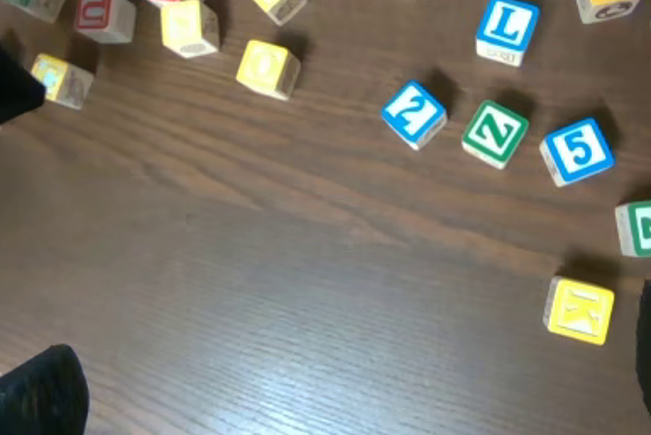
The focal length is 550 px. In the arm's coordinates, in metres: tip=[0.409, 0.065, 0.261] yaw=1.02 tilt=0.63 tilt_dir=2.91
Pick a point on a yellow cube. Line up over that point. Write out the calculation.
Yellow cube: pixel (579, 302)
Where the gripper would land: (437, 294)
Offset right in the picture ~ 0.080 m
Offset up in the picture ~ -0.002 m
Picture right, in the arm's axes = (cos(yaw), sin(yaw)) = (cos(1.02), sin(1.02)) = (0.523, 0.852)
Picture up, in the arm's axes = (-sin(yaw), cos(yaw)) = (-0.852, 0.523)
Move = offset right * picture right + offset up * picture up = 0.080 * (0.523, 0.852) + (-0.002) * (-0.852, 0.523) = (0.044, 0.067) m
Target = tip + move = (0.409, 0.065) + (0.044, 0.067) = (0.453, 0.132) m
Length of the move = sqrt(0.044**2 + 0.067**2) = 0.080 m
Lined up before moving (within 0.02 m)? 0.080 >= 0.02, so no
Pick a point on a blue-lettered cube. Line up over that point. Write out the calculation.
Blue-lettered cube: pixel (413, 114)
Where the gripper would land: (437, 294)
Offset right in the picture ~ -0.010 m
Offset up in the picture ~ 0.110 m
Picture right, in the arm's axes = (cos(yaw), sin(yaw)) = (cos(1.02), sin(1.02)) = (0.523, 0.852)
Picture up, in the arm's axes = (-sin(yaw), cos(yaw)) = (-0.852, 0.523)
Move = offset right * picture right + offset up * picture up = -0.010 * (0.523, 0.852) + 0.110 * (-0.852, 0.523) = (-0.099, 0.049) m
Target = tip + move = (0.409, 0.065) + (-0.099, 0.049) = (0.310, 0.114) m
Length of the move = sqrt((-0.099)**2 + 0.049**2) = 0.110 m
Lined up before moving (within 0.02 m)? 0.110 >= 0.02, so no
